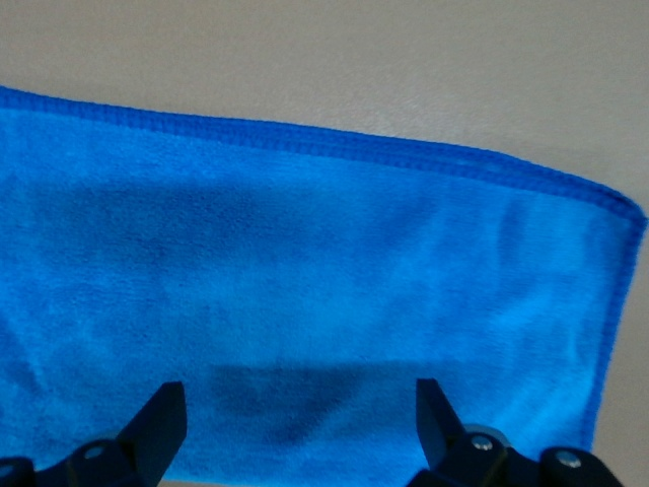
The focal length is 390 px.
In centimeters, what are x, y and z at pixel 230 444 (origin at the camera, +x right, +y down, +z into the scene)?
(-3.9, 8.1, 15.8)

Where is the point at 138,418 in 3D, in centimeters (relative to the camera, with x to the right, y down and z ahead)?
(-5.9, 5.4, 12.1)

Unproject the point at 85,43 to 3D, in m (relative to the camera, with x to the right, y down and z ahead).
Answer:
(-0.083, -0.070, 0.134)

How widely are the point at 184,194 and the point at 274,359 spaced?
0.07 metres

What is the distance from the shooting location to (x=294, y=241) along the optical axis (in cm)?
14.8

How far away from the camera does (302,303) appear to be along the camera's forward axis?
0.498ft

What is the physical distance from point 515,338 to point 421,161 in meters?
0.08

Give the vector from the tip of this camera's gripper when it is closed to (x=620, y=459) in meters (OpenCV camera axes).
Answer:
(0.142, 0.036, 0.011)

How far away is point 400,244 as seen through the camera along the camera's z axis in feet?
0.49

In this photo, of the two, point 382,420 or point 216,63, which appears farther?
point 382,420

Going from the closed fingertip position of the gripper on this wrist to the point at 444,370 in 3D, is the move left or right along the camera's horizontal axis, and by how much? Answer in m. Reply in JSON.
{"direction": "right", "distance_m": 0.059}

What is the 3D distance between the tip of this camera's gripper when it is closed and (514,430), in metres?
0.09

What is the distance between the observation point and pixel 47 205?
14.1 centimetres

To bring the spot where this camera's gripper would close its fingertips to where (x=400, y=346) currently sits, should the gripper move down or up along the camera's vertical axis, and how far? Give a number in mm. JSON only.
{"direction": "up", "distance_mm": 19}

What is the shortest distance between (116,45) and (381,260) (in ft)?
0.40

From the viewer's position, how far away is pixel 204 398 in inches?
6.13

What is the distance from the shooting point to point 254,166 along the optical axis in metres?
0.14

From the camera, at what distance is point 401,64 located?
0.14m

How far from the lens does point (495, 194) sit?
0.491 ft

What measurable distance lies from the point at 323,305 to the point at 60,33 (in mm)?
133

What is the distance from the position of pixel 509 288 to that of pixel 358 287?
0.06 metres

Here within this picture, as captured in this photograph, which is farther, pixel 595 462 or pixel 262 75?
pixel 262 75

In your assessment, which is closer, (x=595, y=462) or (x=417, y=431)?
(x=595, y=462)

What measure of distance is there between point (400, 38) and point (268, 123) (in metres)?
0.06

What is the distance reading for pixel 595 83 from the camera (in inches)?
5.85
